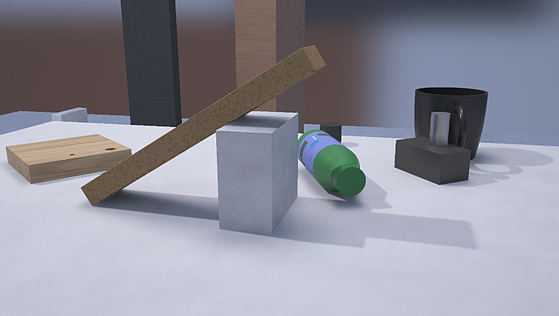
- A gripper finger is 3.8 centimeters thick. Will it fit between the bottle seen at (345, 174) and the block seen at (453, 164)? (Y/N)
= Y
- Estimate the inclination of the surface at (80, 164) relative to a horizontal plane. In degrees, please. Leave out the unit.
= 90
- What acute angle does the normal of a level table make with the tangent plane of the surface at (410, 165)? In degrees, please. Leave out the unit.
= 0
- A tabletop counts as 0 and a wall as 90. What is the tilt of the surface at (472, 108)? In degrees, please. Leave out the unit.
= 88
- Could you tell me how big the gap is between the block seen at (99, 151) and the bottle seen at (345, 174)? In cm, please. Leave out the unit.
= 20.7
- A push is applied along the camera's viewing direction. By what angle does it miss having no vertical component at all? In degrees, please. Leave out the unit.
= 15
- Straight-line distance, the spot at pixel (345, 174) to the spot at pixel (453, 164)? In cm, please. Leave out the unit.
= 14.9
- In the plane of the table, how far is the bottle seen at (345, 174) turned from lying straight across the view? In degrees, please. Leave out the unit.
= 79
